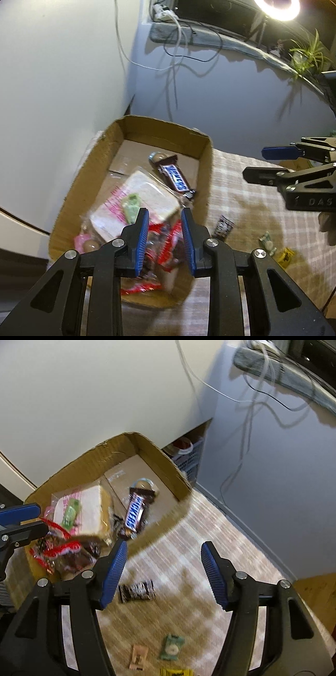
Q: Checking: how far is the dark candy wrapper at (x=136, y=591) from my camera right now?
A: Approx. 19 centimeters
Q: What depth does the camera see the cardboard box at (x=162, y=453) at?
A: Approx. 22 centimeters
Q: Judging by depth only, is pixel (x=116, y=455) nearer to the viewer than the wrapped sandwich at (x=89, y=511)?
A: Nope
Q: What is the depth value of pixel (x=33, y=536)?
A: Approx. 11 centimeters
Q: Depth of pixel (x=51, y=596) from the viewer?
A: Approx. 5 centimeters
